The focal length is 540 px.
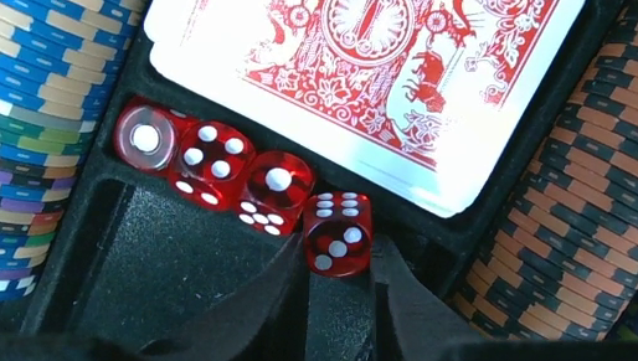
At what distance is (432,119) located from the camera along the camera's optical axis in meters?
0.130

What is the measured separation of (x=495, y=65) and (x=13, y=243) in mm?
128

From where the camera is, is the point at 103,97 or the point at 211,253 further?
the point at 211,253

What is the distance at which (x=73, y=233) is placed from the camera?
0.153 metres

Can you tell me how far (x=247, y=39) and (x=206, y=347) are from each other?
8.0 cm

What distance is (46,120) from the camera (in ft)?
0.424

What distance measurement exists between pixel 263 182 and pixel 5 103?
6.1 cm

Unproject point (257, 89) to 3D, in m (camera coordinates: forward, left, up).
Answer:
(0.134, 0.015, 0.022)

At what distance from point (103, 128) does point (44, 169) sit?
1.8cm

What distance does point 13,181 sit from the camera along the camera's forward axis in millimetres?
132

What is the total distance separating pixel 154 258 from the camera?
17.2 centimetres

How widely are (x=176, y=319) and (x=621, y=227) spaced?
0.134 metres

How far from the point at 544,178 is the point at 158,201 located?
111 millimetres

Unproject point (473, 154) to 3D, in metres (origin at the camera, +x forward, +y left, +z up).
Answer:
(0.131, -0.039, 0.007)

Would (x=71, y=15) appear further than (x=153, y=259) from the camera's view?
No

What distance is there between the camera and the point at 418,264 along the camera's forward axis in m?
0.149

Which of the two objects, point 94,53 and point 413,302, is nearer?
point 413,302

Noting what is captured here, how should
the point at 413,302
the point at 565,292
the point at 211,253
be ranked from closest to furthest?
the point at 413,302 < the point at 565,292 < the point at 211,253

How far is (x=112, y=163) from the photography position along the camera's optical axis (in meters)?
0.146

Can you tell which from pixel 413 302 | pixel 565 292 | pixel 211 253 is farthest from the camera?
pixel 211 253

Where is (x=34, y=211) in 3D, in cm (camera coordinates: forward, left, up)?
(14.0, 7.1, -0.8)

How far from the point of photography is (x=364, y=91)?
0.130 m

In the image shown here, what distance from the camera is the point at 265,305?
0.095 metres
